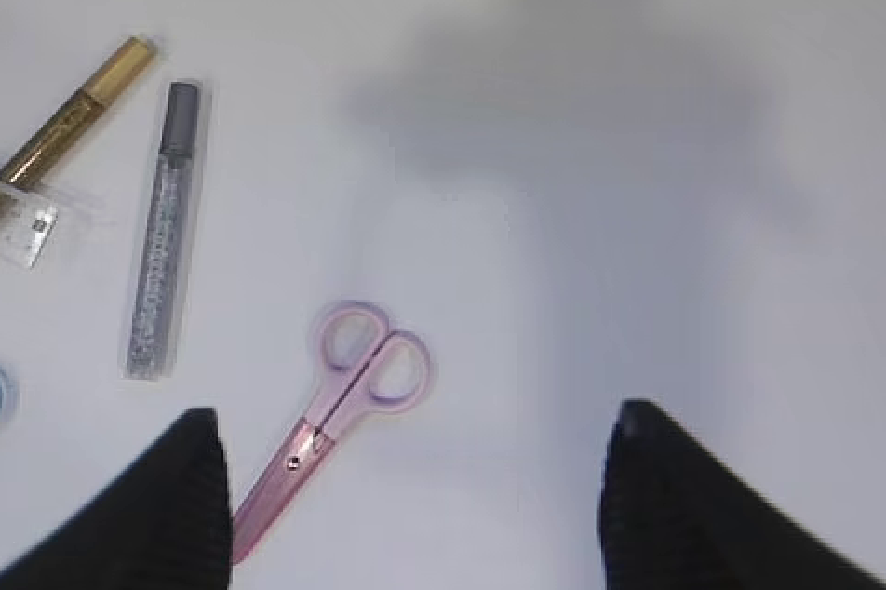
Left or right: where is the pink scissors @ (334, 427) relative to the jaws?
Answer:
Hmm, left.
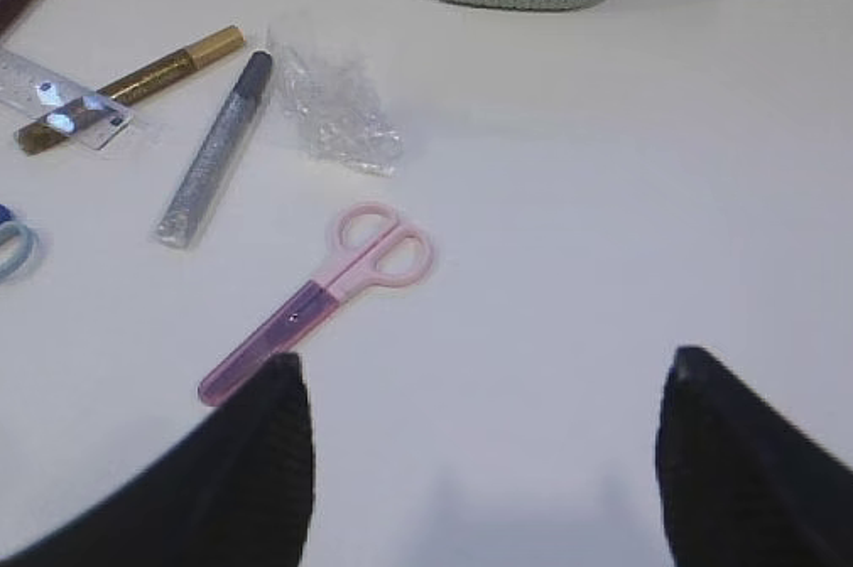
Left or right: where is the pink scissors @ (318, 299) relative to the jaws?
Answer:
Hmm, left.
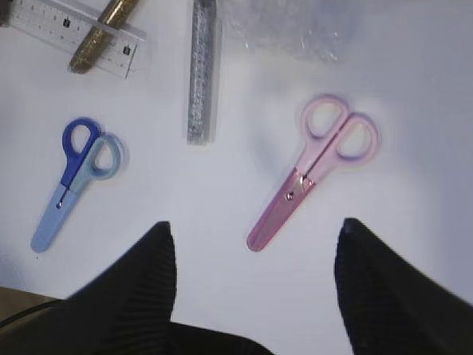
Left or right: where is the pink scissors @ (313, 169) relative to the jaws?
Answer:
Hmm, right.
